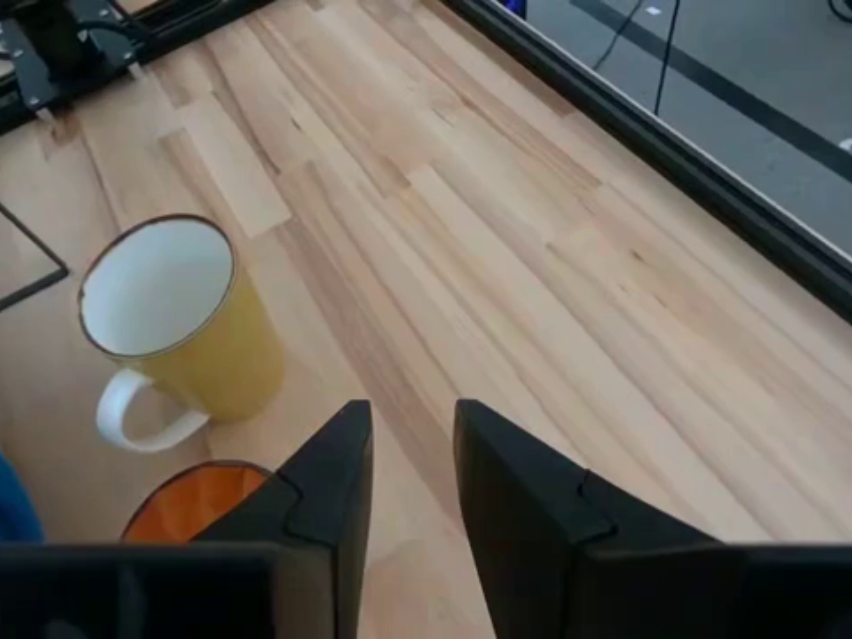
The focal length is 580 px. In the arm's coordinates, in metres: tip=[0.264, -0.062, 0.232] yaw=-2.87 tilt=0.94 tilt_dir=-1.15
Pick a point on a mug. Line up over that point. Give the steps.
Mug: at (171, 311)
Spot straight below the gripper: (473, 594)
Gap right in the image ≈ -0.150 m
Gap up in the image ≈ 0.134 m
Image right, in the arm's axes = (cos(yaw), sin(yaw)) = (cos(-2.87), sin(-2.87)) = (-0.963, -0.268)
Image up, in the arm's axes = (-sin(yaw), cos(yaw)) = (0.268, -0.963)
Move = gap right * image right + gap up * image up = -0.150 * (-0.963, -0.268) + 0.134 * (0.268, -0.963) = (0.180, -0.089) m
Goal = tip + move = (0.264, -0.062) + (0.180, -0.089) = (0.444, -0.151) m
Distance to move = sqrt(0.180^2 + (-0.089)^2) = 0.201 m
Lined up already (within 0.02 m)? 0.201 >= 0.02, so no
